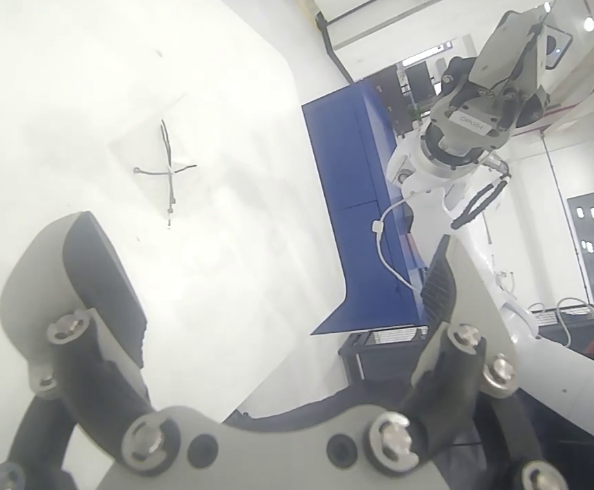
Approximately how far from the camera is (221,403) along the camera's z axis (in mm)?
346

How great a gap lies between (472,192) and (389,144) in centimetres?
76.8

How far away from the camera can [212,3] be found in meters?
0.487

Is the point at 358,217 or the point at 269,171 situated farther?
the point at 358,217

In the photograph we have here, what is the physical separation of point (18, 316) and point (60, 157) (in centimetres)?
21.3

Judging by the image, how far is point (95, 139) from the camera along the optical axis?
10.43 inches

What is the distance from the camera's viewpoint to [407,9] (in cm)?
401.5

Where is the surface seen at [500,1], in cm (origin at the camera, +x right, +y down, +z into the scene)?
(254.3, -302.7, 384.5)

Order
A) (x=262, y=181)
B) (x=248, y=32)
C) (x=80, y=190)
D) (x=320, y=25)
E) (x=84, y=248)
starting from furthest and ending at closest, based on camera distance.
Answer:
(x=320, y=25), (x=248, y=32), (x=262, y=181), (x=80, y=190), (x=84, y=248)

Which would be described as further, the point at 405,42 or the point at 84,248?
the point at 405,42

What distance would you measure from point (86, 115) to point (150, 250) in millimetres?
129

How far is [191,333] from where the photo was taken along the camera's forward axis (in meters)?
0.326

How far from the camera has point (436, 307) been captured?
0.352ft

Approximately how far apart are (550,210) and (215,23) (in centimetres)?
663.8

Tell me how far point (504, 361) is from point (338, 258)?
0.710 m

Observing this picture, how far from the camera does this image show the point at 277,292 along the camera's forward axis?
0.499 metres

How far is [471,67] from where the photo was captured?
26.2 centimetres

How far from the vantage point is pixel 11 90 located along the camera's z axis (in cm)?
20.8

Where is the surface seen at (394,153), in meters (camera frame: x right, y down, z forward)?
(0.129, -0.121, 0.436)

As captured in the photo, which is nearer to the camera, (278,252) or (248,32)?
(278,252)

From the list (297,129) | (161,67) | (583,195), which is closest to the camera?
(161,67)

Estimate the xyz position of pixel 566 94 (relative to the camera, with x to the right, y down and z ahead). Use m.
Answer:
(4.757, -2.627, 5.587)

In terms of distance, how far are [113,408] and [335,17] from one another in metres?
5.315
